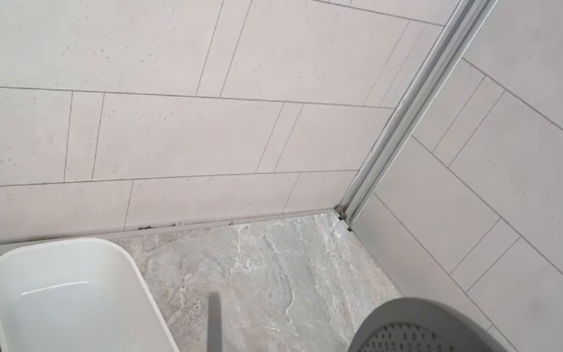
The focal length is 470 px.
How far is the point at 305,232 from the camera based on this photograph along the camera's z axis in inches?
32.45

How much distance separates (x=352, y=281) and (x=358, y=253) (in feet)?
0.253

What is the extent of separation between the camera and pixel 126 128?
58.3 centimetres

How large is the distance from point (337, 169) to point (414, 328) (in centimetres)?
75.2

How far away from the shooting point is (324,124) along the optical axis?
79.1 centimetres

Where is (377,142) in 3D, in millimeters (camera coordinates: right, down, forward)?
(163, -47, 899)

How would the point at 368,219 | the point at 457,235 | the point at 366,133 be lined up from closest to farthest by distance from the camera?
the point at 457,235, the point at 366,133, the point at 368,219

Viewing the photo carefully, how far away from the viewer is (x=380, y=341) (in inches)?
6.00

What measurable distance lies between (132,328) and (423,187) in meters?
0.555

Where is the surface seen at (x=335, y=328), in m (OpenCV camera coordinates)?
(0.075, 0.210, 0.674)

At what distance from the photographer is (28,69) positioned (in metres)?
0.473

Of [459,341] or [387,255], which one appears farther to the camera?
[387,255]

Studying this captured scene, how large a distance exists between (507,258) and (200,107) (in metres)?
0.505

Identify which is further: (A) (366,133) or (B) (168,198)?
(A) (366,133)

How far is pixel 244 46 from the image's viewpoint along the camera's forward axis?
0.614m

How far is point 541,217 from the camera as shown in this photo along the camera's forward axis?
72.4 cm

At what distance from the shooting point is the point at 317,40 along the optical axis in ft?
2.220

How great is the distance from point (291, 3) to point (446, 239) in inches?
17.58

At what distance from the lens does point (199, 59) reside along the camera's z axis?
587 millimetres

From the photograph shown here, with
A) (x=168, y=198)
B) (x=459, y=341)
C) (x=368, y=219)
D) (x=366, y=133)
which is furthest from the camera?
(x=368, y=219)

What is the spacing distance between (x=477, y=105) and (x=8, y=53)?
25.99 inches

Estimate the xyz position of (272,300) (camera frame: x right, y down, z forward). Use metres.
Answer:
(-0.017, 0.171, 0.663)

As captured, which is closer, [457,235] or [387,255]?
[457,235]
